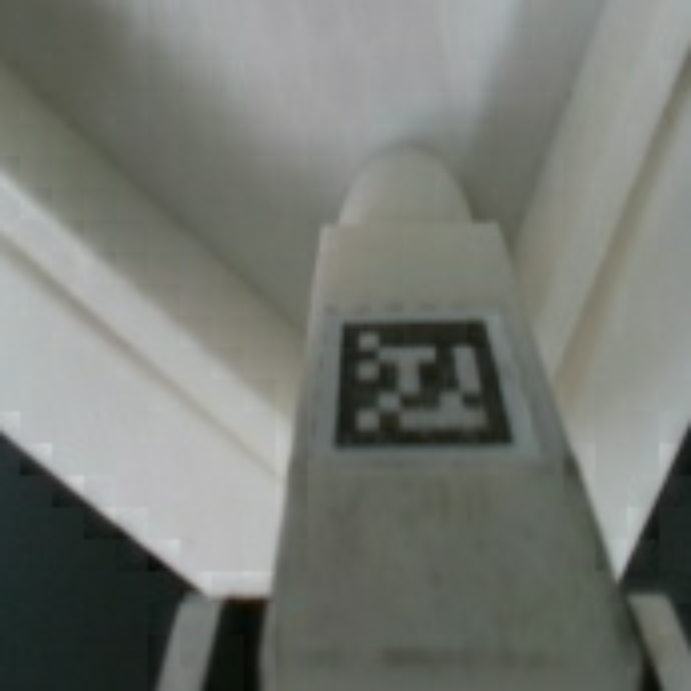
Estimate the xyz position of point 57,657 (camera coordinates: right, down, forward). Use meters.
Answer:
(-0.075, 0.046, 0.172)

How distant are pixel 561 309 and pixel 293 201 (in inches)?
2.31

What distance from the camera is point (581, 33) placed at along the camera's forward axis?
0.126 metres

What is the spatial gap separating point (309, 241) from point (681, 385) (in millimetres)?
76

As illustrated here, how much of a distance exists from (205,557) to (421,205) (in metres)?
0.059

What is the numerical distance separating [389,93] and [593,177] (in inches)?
1.72

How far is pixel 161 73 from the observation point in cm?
13.6

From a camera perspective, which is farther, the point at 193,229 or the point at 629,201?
the point at 193,229

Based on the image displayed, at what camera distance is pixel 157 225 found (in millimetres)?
137

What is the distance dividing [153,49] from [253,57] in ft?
0.069

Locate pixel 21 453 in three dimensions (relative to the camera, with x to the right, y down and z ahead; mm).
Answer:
(-79, 15, 160)

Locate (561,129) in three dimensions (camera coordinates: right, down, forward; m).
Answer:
(0.045, -0.026, 0.130)

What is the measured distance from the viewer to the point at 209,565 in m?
0.130

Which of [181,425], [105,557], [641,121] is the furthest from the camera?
[105,557]

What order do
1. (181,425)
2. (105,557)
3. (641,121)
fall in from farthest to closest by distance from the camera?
(105,557) → (181,425) → (641,121)

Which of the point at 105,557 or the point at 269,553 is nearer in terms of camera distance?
the point at 269,553

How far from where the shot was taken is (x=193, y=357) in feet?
0.400

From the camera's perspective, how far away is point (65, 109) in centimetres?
13.9

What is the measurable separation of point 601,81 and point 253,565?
0.086 meters

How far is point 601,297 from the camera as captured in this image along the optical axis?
0.110 meters

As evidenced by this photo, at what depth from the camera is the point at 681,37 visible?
3.95 inches

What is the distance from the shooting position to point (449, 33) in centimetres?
12.9
